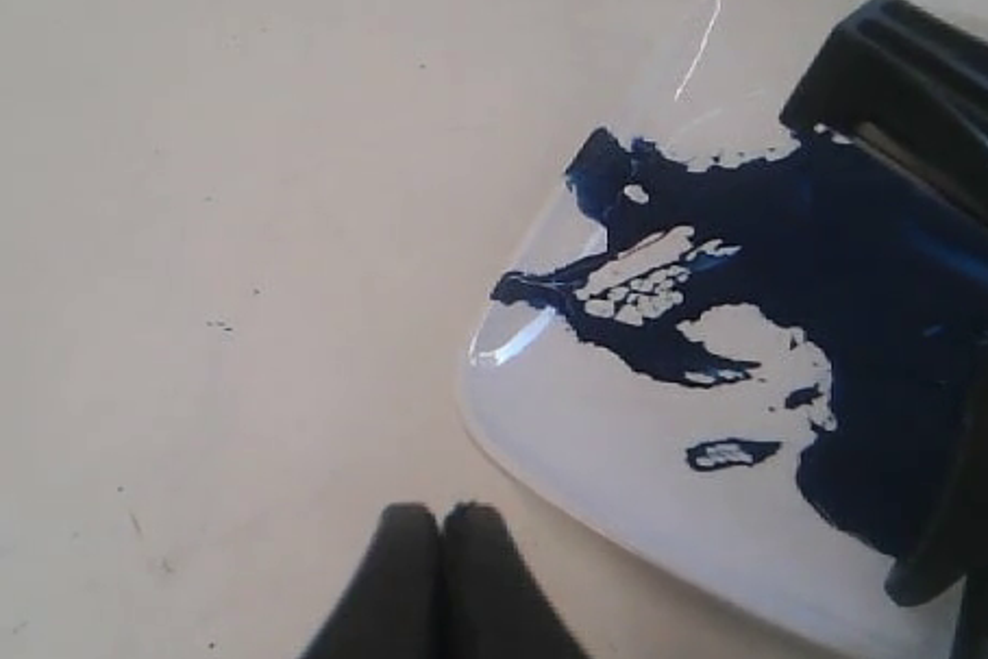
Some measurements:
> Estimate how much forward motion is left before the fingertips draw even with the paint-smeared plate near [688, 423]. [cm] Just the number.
14.8
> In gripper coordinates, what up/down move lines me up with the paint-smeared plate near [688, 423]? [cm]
down 5.6
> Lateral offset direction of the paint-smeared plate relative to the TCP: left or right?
right
